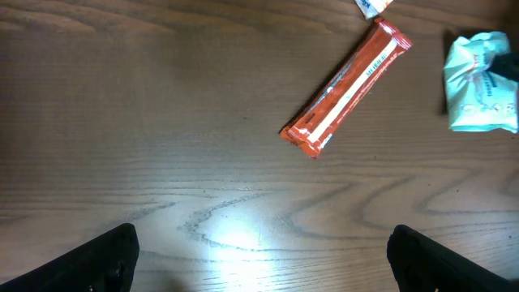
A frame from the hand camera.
How far do I need to slide sideways to line up with the orange packet at (309, 132) (centimeters)?
5.4 centimetres to the right.
How much does the wrist need to advance for the fingertips to be even with the orange packet at (309, 132) (centimeters)?
20.2 centimetres.
